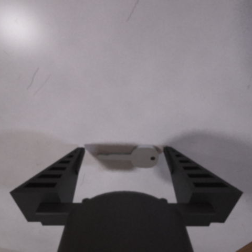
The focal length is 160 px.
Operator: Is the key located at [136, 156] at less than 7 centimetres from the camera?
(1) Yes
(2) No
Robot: 2
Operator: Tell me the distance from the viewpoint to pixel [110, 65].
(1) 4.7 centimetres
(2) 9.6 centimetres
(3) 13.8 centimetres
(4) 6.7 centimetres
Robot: 2
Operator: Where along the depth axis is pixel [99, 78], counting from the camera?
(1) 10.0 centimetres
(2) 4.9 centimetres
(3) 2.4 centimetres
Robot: 1
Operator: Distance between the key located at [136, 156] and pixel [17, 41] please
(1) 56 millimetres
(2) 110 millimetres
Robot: 2
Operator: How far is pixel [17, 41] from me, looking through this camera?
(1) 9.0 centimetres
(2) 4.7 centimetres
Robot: 1
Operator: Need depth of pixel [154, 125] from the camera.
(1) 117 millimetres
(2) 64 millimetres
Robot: 1
